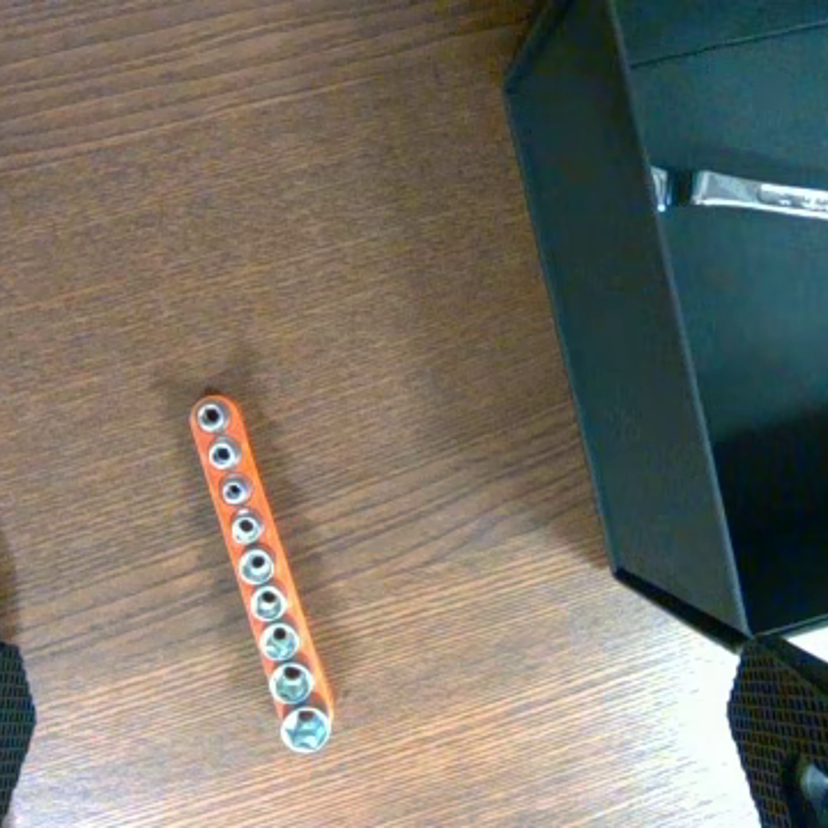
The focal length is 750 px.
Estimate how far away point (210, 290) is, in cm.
25.6
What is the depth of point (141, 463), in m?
0.26
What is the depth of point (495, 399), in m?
0.27
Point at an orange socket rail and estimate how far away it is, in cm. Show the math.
Position in the image: (300, 688)
Opposite edges: (211, 395), (317, 750)
Span in pixels = sqrt((317 - 211)^2 + (750 - 395)^2) = 370 px
Real span: about 12.0 cm
Depth = focal length * real span / span in pixels = 750 * 12.0 / 370 = 24.3 cm
